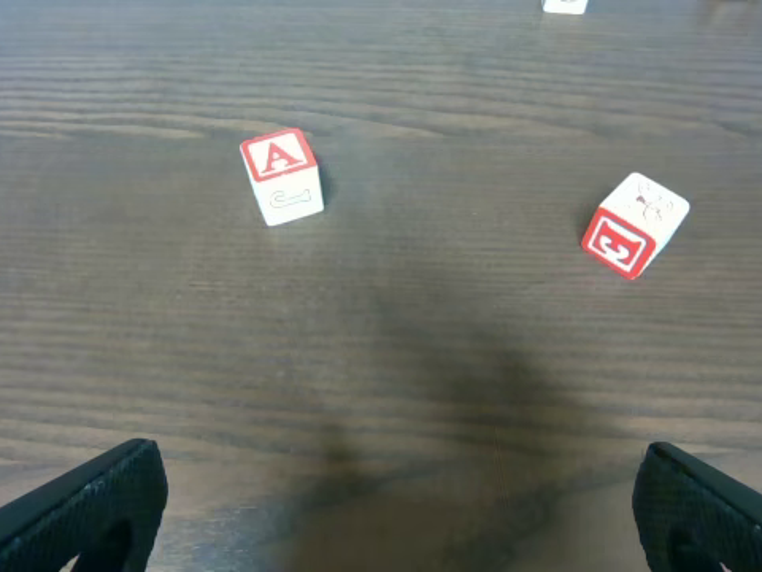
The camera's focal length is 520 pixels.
Does the cube @ (640, 213) lie on the left-hand or right-hand side of the gripper? Answer: Right
The cube @ (640, 213) is how far from the camera? (Unit: metres) Answer: 0.221 metres
